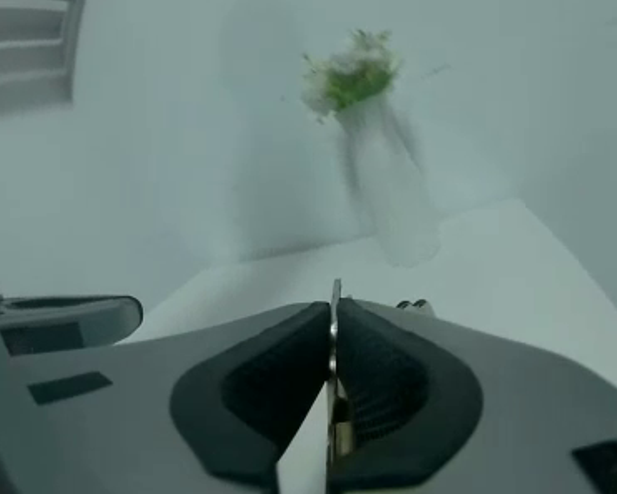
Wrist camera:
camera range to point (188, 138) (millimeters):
577
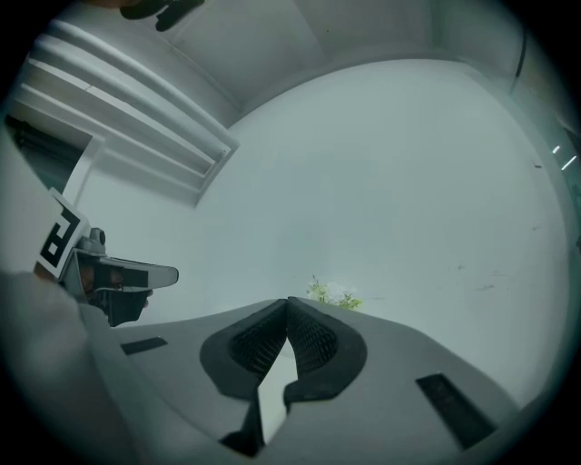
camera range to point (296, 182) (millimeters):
620
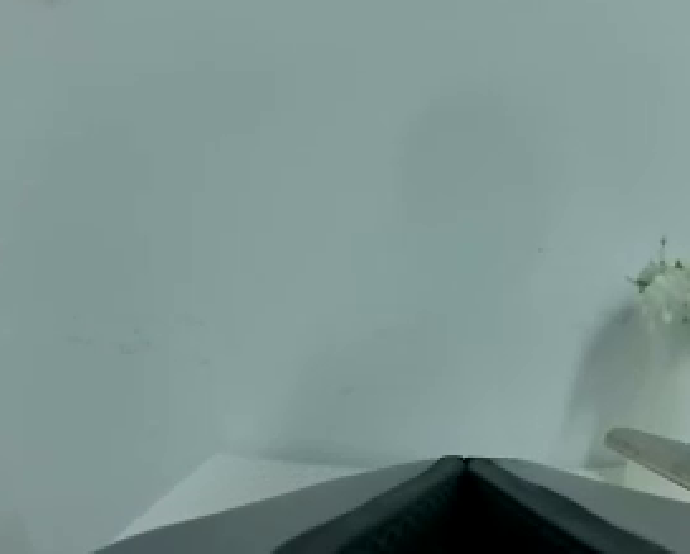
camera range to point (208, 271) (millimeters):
577
